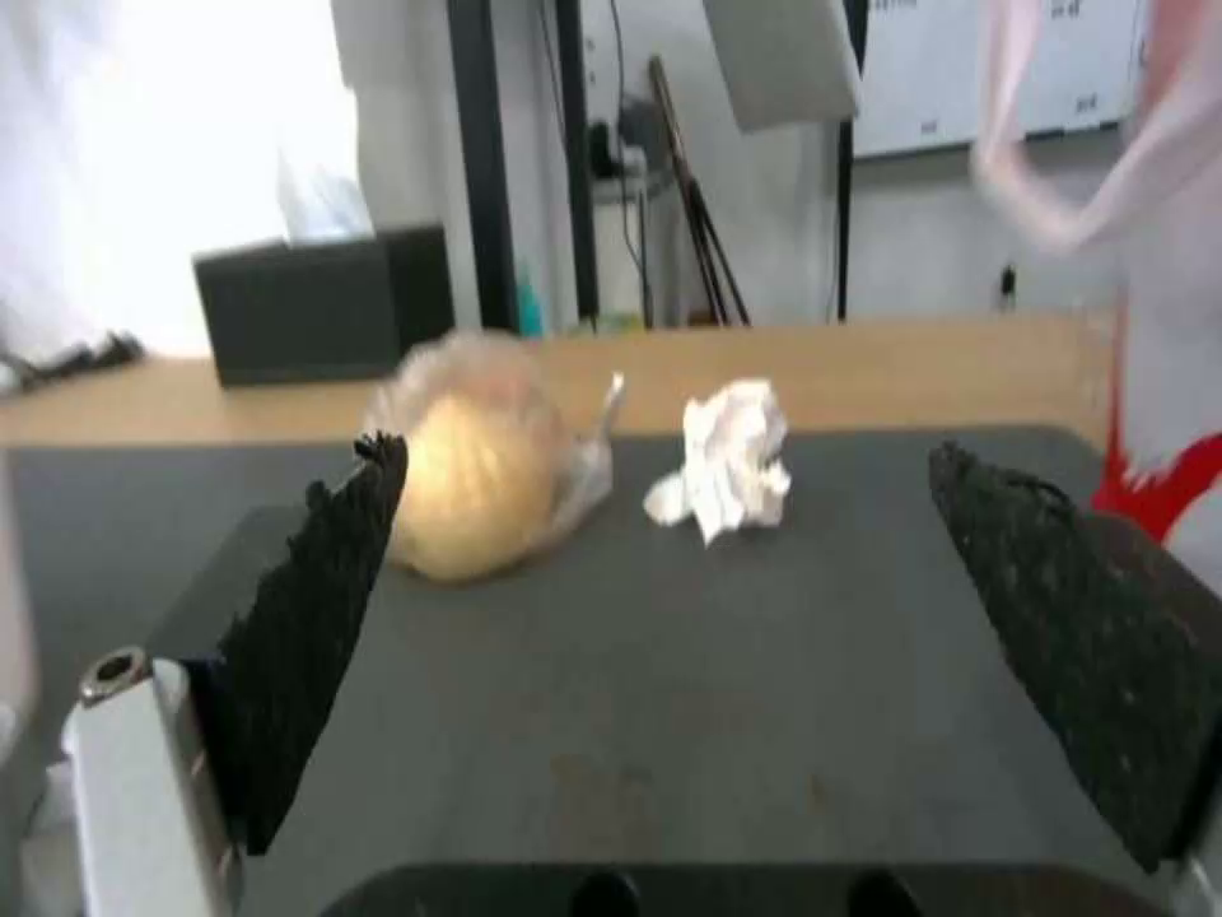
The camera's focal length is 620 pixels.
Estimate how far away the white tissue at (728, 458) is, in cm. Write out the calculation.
Physical size ≈ 5.2 cm
Endpoints: (685, 439), (790, 486)
Size in pixels = √((790 - 685)² + (486 - 439)²) = 115 px
Depth = focal length · physical size / size in pixels = 620 · 5.2 / 115 = 28.0 cm
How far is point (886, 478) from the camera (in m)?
0.339
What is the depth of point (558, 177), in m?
1.311
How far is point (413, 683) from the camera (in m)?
0.237
